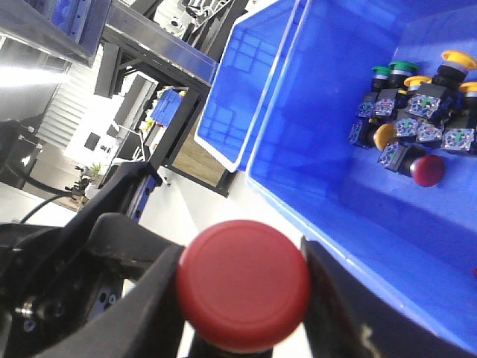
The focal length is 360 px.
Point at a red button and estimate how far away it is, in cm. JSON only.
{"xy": [244, 276], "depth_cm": 9.2}
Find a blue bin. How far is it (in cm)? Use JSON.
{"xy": [401, 235], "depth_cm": 43.4}
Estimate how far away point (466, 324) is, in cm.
22.9
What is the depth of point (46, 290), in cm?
14.6
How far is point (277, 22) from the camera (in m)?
0.781
